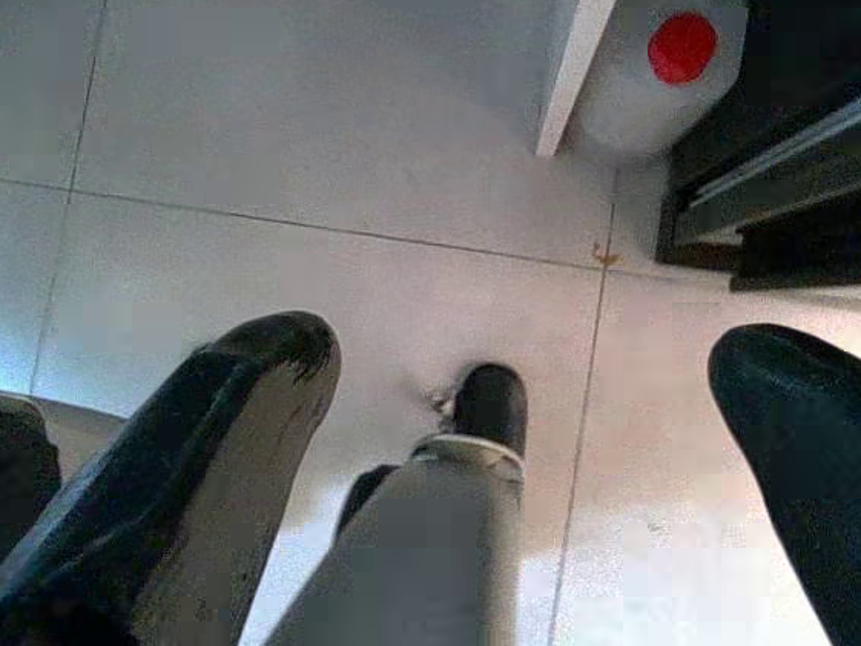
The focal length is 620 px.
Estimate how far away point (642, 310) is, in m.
0.635
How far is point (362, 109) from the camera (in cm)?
64.4
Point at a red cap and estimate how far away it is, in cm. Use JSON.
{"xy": [680, 46], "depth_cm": 42.3}
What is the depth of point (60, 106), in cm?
66.9
